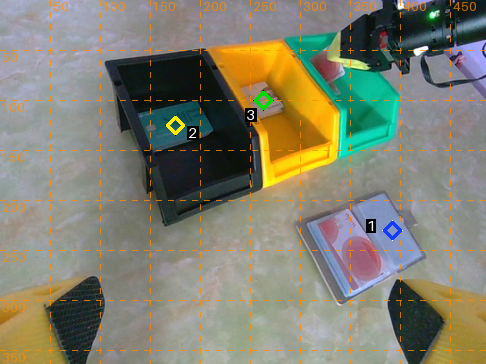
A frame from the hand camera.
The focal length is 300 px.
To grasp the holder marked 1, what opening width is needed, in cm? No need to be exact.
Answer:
10
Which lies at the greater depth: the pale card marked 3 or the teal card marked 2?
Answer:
pale card
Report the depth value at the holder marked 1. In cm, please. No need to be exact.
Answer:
39
